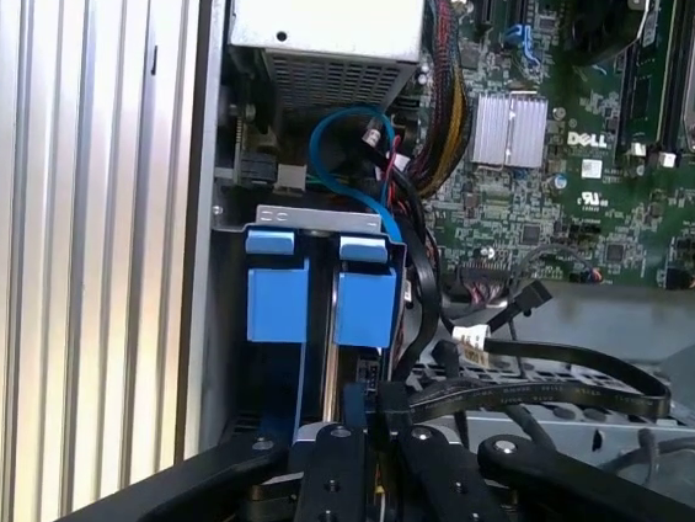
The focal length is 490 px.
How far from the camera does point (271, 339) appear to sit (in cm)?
17.2

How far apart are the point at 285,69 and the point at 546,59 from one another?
205mm

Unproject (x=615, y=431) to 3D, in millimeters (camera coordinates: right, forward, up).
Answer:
(133, 245, -85)

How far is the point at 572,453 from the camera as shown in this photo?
0.810ft

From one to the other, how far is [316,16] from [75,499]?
0.35m

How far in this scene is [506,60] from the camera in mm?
301

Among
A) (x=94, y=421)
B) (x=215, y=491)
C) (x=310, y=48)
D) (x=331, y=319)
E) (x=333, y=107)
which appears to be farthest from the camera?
(x=94, y=421)

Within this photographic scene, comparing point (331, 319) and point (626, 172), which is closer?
point (331, 319)

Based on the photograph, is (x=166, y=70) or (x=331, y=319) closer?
(x=331, y=319)

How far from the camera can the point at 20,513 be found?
324 mm

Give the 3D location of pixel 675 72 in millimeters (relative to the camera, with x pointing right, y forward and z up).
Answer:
(196, 292, 113)

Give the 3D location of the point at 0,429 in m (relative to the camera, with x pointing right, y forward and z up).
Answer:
(-0.233, 0.317, -0.113)

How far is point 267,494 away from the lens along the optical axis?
0.340 ft

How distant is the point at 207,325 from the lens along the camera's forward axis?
0.16m

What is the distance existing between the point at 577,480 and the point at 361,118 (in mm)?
172

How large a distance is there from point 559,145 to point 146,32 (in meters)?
0.27

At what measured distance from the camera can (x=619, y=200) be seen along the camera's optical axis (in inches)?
12.46

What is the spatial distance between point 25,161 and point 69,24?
0.09 meters

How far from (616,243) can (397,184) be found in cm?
17.9

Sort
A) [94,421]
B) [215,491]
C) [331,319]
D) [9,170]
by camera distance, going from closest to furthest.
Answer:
1. [215,491]
2. [331,319]
3. [9,170]
4. [94,421]

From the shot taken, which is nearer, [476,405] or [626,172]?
[476,405]

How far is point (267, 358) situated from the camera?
0.30 meters

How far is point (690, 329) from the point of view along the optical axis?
0.34 meters
